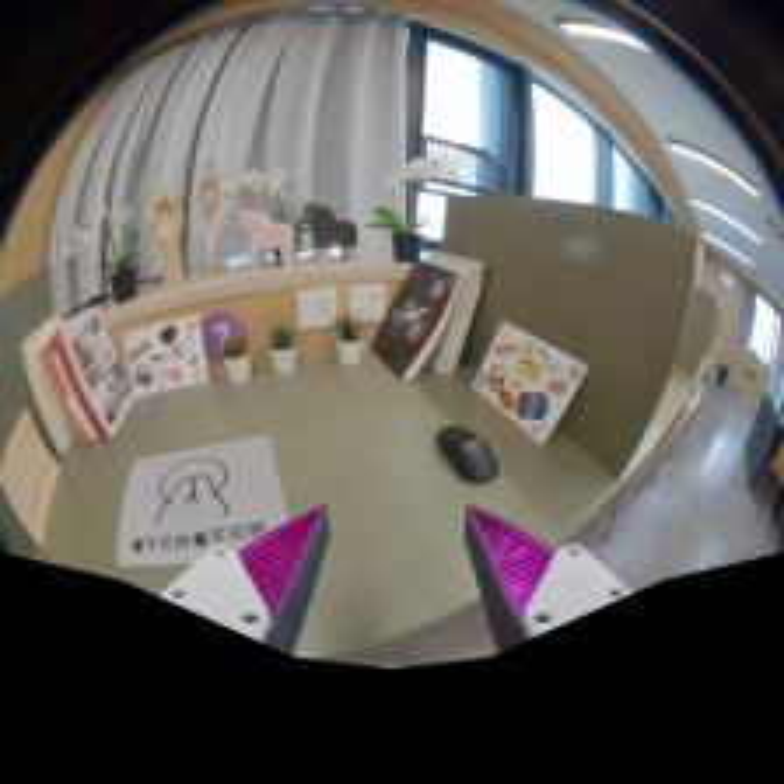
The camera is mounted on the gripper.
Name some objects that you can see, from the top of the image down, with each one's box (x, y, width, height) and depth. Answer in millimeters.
white potted orchid: [368, 158, 90, 104], 678 mm
wooden mannequin figure: [200, 158, 34, 101], 515 mm
white potted orchid: [242, 168, 66, 80], 540 mm
wooden mannequin figure: [147, 186, 39, 101], 421 mm
pink horse figurine: [238, 210, 60, 56], 583 mm
book: [427, 252, 59, 122], 558 mm
book: [371, 262, 87, 116], 624 mm
purple round card: [203, 312, 45, 52], 562 mm
small potted plant: [336, 315, 28, 49], 644 mm
book: [122, 315, 88, 81], 516 mm
book: [472, 322, 116, 122], 509 mm
small potted plant: [270, 326, 28, 48], 601 mm
small potted plant: [220, 336, 32, 46], 570 mm
black computer mouse: [438, 427, 59, 56], 387 mm
gray mouse pad: [119, 438, 168, 129], 306 mm

